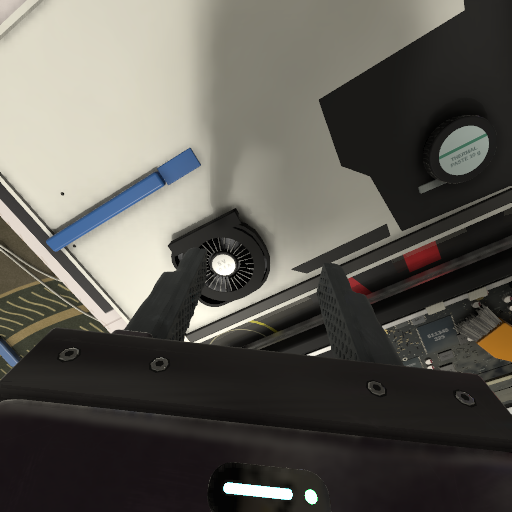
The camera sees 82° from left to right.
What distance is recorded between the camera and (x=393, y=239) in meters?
0.198

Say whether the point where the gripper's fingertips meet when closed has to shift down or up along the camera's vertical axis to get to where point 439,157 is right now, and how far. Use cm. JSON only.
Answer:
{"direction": "up", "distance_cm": 6.2}

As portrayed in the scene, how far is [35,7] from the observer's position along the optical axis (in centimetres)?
15.2

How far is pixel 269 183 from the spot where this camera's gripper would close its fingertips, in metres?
0.058

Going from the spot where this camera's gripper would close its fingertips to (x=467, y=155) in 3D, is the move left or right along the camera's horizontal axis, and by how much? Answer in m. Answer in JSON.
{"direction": "right", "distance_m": 0.109}

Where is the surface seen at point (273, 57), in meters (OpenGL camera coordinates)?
(0.009, 0.106, -0.157)

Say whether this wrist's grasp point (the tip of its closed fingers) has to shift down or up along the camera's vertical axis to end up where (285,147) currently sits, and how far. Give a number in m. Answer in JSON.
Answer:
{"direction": "up", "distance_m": 0.073}

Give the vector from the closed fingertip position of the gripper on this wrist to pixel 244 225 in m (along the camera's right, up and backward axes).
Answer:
(-0.011, 0.028, -0.028)

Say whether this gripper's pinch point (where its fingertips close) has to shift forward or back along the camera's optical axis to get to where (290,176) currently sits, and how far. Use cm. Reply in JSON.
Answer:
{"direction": "forward", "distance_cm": 1.9}

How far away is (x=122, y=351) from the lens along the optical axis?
0.231 feet

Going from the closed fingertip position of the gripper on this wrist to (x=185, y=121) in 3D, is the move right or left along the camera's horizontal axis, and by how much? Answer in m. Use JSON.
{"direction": "left", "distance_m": 0.045}

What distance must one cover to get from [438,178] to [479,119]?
0.106ft

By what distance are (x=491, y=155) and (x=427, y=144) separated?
3.3 cm

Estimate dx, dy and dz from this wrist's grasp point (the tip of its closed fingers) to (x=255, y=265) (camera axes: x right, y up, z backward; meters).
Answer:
(-0.004, 0.002, -0.037)

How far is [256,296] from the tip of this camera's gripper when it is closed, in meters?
0.062

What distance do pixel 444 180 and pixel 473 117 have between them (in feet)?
0.106

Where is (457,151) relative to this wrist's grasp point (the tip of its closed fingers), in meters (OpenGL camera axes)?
(0.104, 0.064, 0.006)

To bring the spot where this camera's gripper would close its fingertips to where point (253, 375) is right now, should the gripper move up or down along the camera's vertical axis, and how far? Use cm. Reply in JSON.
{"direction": "down", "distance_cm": 1.9}

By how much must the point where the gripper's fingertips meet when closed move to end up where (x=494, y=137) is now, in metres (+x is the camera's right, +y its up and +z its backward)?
(0.121, 0.071, 0.009)

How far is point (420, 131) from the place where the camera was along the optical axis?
0.169 meters
